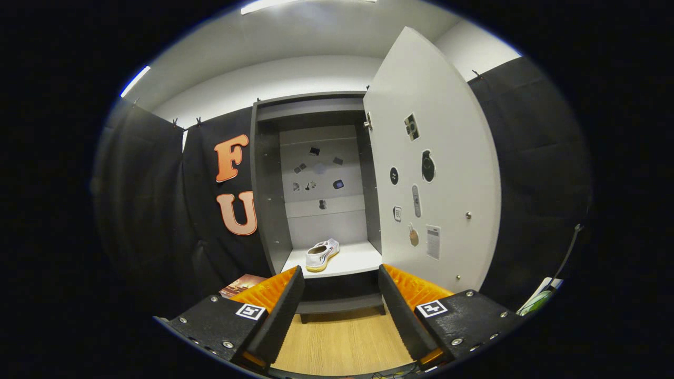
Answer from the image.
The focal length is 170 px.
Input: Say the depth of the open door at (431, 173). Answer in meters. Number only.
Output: 0.22
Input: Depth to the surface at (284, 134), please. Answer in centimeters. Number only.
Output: 72
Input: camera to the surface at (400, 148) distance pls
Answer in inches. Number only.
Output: 12
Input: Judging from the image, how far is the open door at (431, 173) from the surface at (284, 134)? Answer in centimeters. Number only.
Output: 70
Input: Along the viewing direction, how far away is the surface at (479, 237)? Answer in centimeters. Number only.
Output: 13
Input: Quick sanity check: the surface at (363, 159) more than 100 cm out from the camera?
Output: no
